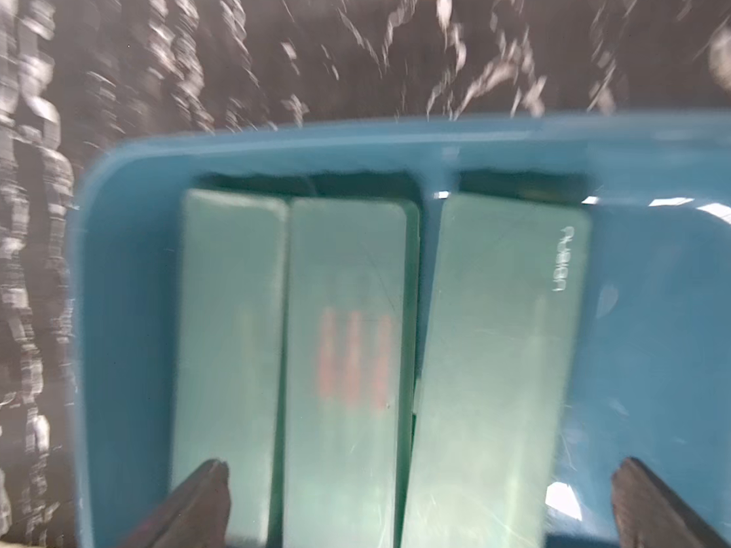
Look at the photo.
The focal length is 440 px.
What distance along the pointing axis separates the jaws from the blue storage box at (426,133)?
110 mm.
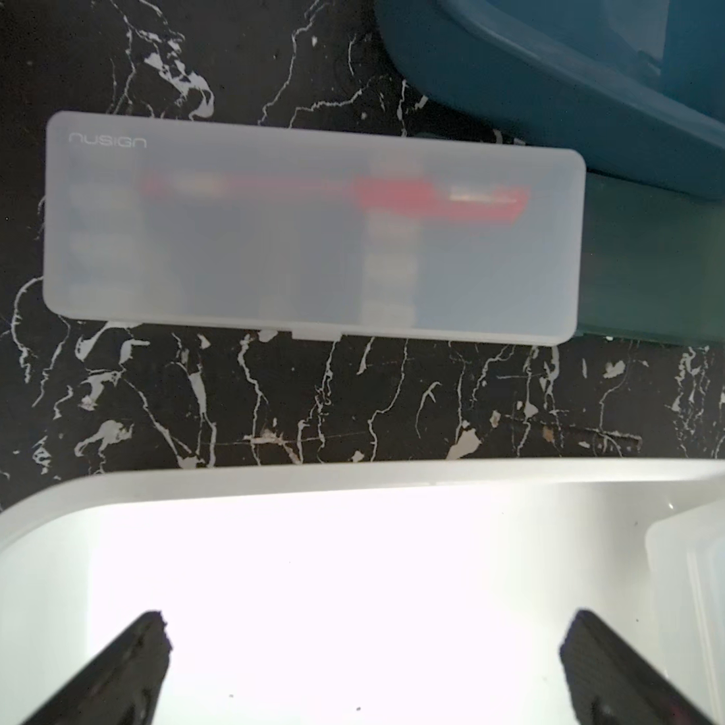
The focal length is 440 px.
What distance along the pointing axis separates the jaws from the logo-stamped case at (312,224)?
108 mm.
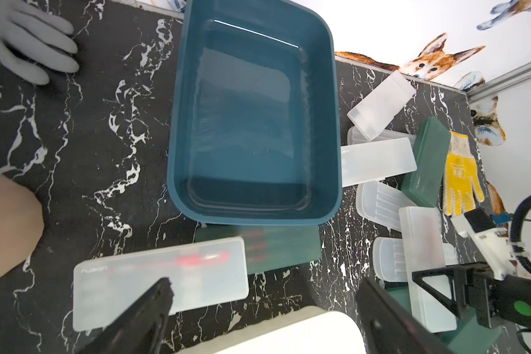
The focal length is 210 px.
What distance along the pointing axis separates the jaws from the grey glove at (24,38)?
241 mm.
